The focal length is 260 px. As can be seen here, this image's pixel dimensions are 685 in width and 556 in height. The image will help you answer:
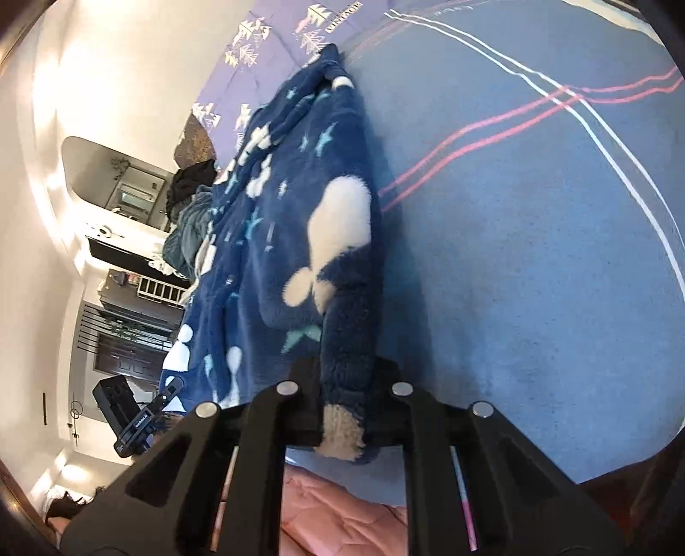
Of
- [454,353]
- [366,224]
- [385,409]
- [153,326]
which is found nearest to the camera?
[385,409]

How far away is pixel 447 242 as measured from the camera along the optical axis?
0.12 meters

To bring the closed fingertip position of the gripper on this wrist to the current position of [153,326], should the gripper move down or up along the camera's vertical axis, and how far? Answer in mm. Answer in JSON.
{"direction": "down", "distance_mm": 1034}

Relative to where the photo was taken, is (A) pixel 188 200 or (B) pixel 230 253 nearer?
(B) pixel 230 253

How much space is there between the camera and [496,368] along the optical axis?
8.6 cm

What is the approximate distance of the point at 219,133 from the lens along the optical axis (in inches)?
47.10

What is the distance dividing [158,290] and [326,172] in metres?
4.68

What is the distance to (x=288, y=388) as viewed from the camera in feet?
0.25

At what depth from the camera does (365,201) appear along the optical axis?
0.14m

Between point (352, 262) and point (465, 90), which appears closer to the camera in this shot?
point (352, 262)

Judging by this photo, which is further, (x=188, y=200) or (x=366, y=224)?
(x=188, y=200)

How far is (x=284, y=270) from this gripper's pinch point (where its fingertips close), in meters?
0.08

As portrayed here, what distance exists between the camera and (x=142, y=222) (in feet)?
10.68

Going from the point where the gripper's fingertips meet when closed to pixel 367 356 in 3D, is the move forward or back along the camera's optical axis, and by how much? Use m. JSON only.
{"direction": "back", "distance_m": 0.043}

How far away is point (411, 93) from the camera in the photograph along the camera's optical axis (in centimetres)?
17.7

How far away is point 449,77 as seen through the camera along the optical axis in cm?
15.1

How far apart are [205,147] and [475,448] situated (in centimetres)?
173.3

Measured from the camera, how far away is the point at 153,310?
370.0 cm

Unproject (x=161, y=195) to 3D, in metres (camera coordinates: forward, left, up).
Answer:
(3.379, 2.911, 1.215)

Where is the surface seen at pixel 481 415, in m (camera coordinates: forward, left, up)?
(0.060, -0.040, -0.042)

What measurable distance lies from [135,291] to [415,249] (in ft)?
16.36

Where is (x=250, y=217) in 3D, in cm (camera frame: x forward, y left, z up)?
(30.8, 11.4, 6.7)

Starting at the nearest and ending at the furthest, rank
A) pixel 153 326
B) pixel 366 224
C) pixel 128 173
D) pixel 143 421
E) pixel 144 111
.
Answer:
1. pixel 366 224
2. pixel 143 421
3. pixel 144 111
4. pixel 128 173
5. pixel 153 326

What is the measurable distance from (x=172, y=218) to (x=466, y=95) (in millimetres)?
1777

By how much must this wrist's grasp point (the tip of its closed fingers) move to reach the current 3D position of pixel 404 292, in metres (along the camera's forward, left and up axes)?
(0.004, -0.031, 0.025)

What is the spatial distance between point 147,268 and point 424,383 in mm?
4659

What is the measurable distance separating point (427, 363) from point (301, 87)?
369 mm
